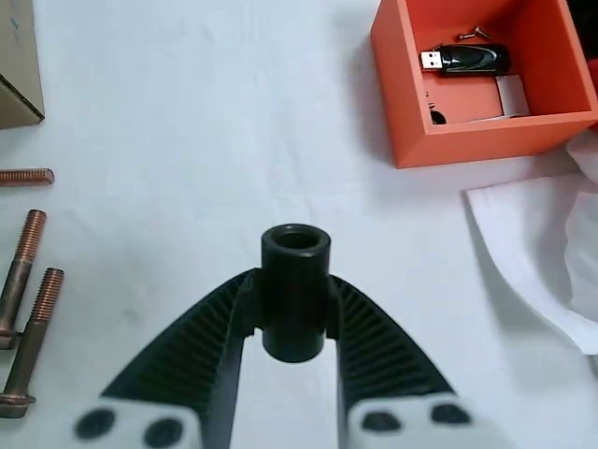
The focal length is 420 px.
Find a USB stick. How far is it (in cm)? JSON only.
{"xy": [465, 59], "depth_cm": 27.1}
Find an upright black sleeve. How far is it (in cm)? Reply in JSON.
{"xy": [296, 253], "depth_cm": 11.9}
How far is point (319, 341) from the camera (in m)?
0.134
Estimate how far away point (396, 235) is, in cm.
25.4
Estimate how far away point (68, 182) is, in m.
0.246
